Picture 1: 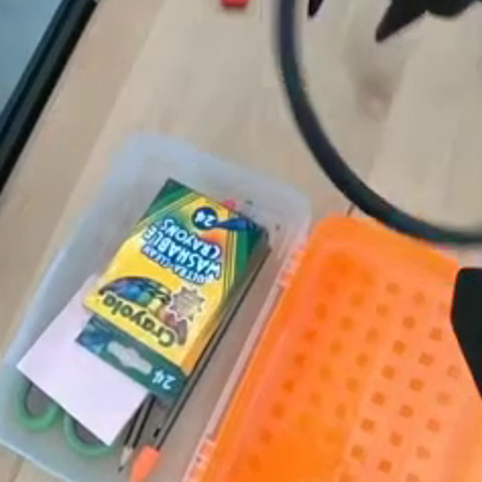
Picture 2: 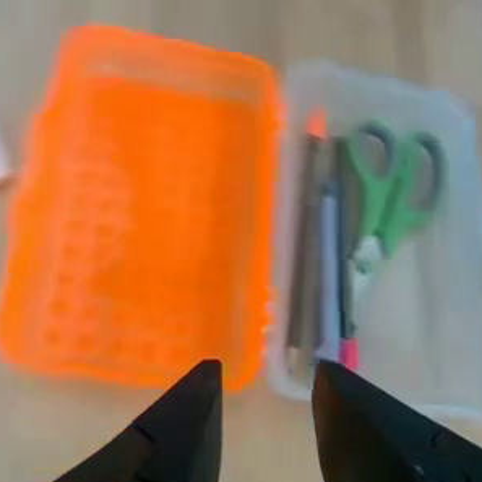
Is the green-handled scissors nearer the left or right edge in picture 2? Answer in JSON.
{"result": "right"}

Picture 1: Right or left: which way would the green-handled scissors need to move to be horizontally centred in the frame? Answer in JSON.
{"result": "right"}

